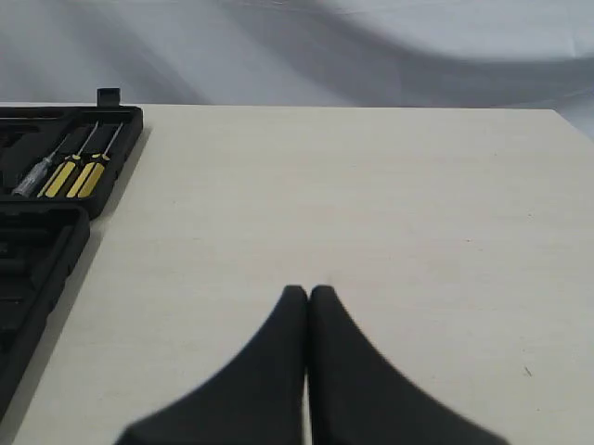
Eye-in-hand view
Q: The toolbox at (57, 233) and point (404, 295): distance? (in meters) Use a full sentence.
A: Measured in 3D, the distance from the toolbox at (57, 233) to point (404, 295) is 0.28 meters.
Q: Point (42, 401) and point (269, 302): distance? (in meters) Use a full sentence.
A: Measured in 3D, the distance from point (42, 401) to point (269, 302) is 0.15 meters.
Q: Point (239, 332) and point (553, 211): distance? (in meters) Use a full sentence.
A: Measured in 3D, the distance from point (239, 332) to point (553, 211) is 0.33 meters.
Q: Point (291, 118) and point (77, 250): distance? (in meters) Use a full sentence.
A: Measured in 3D, the distance from point (291, 118) to point (77, 250) is 0.33 meters.
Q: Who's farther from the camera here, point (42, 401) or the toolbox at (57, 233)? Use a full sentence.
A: Of point (42, 401) and the toolbox at (57, 233), the camera is farther from the toolbox at (57, 233).
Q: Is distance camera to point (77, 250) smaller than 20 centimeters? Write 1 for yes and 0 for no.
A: 0
